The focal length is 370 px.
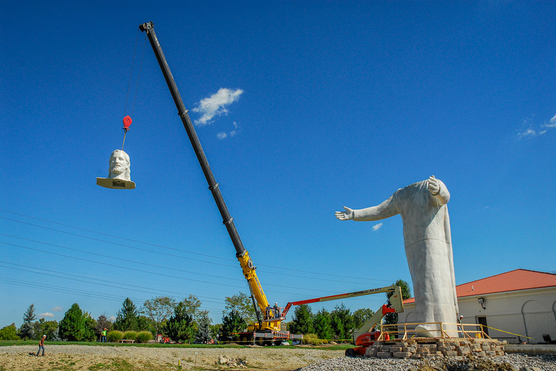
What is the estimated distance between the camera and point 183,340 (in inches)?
1396

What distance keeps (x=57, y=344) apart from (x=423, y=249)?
76.2 feet

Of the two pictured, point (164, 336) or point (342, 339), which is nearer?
point (164, 336)

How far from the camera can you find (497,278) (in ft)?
96.0

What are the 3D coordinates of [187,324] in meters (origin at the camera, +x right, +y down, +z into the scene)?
(-8.75, 13.38, 35.59)

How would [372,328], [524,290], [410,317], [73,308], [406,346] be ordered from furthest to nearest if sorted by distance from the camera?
[73,308] → [410,317] → [524,290] → [372,328] → [406,346]

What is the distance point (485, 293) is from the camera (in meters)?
26.3

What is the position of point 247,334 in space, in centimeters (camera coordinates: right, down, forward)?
(-234, 1127, 2806)

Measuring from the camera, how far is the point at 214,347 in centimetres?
2583

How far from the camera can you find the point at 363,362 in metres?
13.7

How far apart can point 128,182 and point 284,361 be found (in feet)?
52.2

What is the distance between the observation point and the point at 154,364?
64.8ft

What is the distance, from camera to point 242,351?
23516mm

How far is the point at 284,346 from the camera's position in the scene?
2759cm

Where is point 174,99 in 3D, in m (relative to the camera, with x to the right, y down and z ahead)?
(-6.82, -5.70, 24.44)

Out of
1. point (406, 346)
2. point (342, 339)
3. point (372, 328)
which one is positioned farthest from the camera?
point (342, 339)

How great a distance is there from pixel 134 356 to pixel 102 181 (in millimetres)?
12972

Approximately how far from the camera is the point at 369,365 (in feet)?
43.6

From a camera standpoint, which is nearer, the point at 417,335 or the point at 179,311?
the point at 417,335

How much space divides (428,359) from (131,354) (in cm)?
1607

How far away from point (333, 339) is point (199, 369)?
31455 mm

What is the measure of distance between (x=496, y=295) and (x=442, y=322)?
14.0m

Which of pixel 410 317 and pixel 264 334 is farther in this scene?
pixel 410 317
